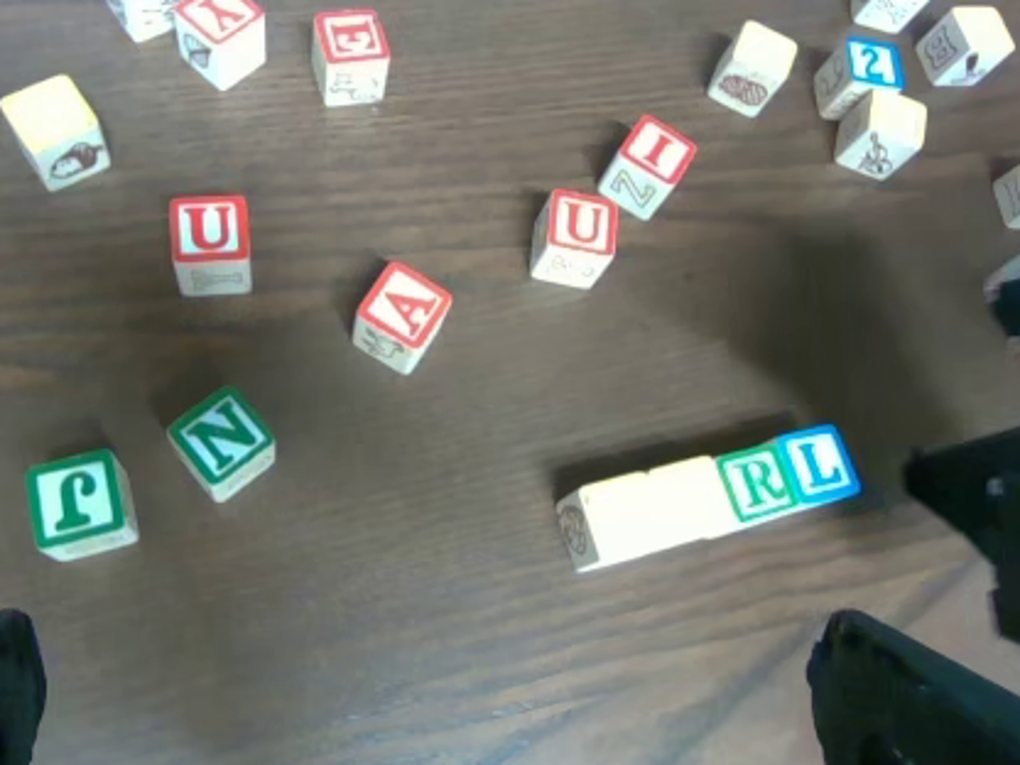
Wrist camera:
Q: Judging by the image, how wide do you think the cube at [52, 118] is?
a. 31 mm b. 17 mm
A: a
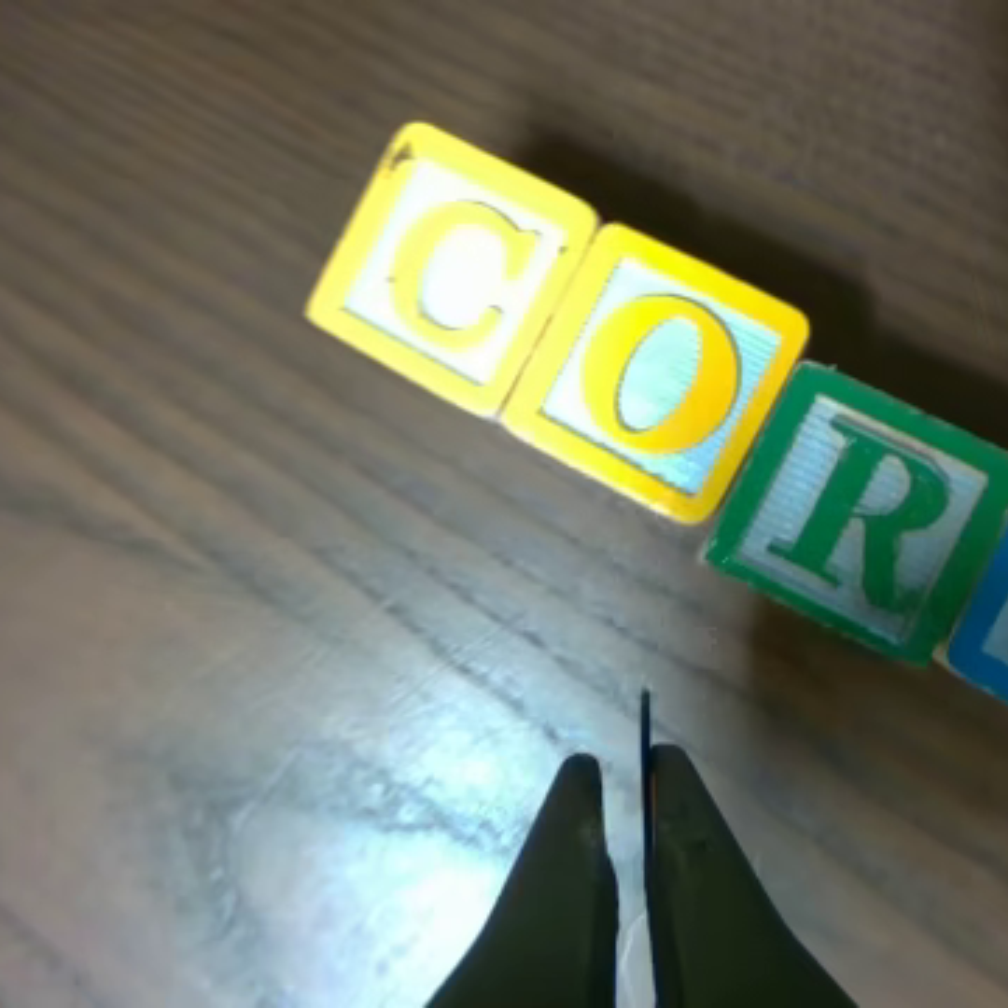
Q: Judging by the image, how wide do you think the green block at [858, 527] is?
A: 29 mm
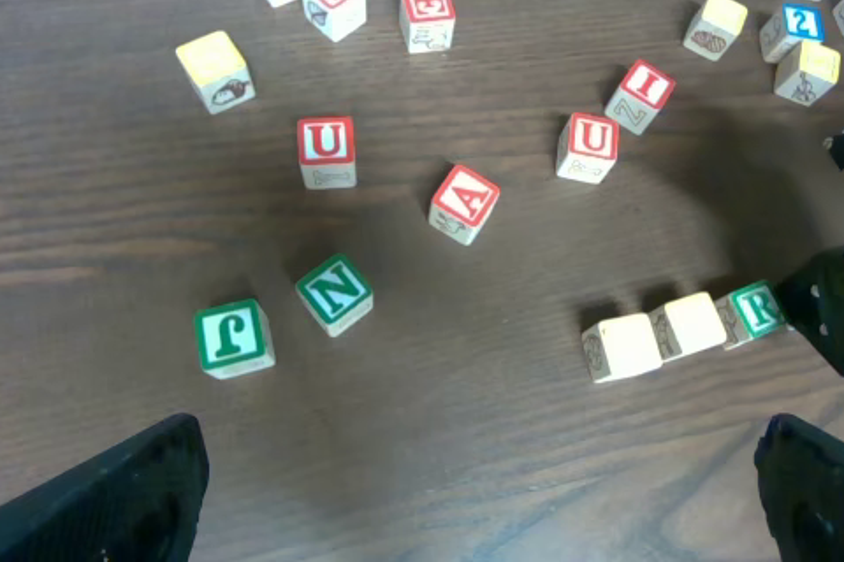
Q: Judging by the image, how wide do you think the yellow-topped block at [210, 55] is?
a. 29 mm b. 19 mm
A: a
